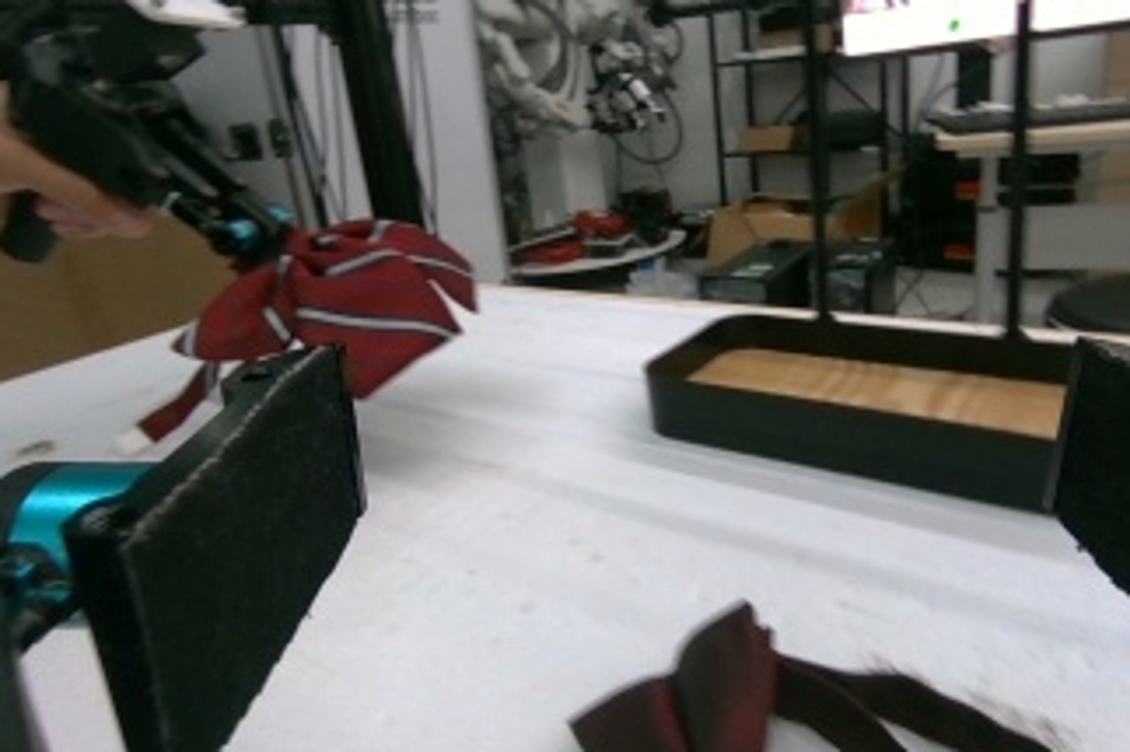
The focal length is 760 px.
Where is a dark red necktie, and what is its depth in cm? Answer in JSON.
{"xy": [351, 288], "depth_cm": 34.5}
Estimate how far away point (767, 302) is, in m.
1.708
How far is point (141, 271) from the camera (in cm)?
183.7
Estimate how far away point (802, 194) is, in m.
3.254
